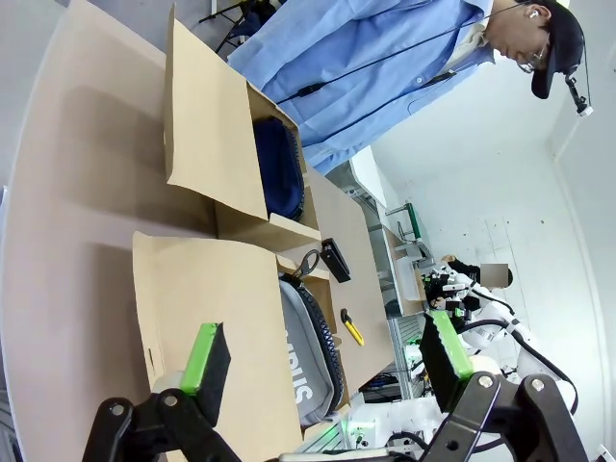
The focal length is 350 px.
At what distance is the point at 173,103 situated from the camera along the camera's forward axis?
30.9 centimetres

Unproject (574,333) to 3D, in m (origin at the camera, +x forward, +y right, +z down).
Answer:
(2.674, 2.665, 0.975)

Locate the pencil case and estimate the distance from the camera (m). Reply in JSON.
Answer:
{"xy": [314, 351], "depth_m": 0.455}

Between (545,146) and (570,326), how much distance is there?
6.573 ft

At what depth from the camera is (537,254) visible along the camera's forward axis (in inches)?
120.31

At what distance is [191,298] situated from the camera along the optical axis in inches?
12.47

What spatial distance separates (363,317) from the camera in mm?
977

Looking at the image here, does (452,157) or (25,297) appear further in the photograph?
(452,157)

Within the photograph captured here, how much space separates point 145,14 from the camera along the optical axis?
152.8 cm

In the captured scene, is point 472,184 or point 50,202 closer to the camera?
point 50,202

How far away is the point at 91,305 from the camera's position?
27.9 cm

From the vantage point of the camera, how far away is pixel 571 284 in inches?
110.90

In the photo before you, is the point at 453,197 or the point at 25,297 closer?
the point at 25,297

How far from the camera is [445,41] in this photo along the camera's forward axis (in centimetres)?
63.7

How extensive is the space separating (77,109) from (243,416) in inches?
14.37

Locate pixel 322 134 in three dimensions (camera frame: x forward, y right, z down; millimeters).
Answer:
(872, 39, -262)

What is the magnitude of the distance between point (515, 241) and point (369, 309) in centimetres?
290.9

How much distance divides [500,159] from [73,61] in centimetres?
400.7
